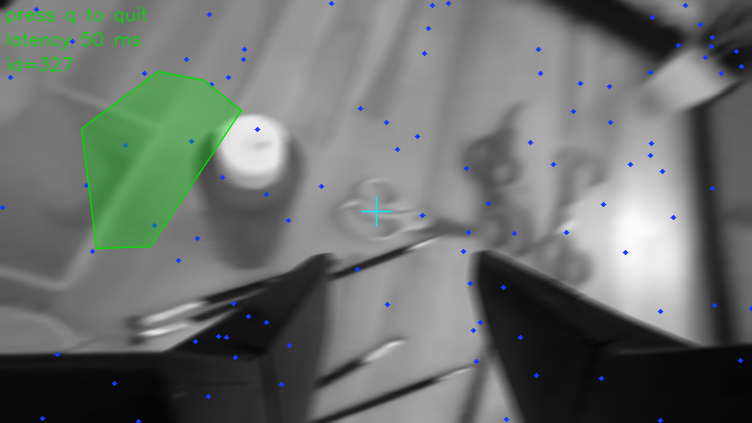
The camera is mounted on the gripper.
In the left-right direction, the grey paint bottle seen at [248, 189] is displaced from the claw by sixty-six millimetres to the left.
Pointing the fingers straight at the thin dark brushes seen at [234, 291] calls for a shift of one hundred fifteen millimetres to the left and ninety-eight millimetres down.
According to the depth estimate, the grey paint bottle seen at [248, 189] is one hundred sixty-seven millimetres from the camera.
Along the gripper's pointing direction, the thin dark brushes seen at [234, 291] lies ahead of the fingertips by one hundred forty-six millimetres.
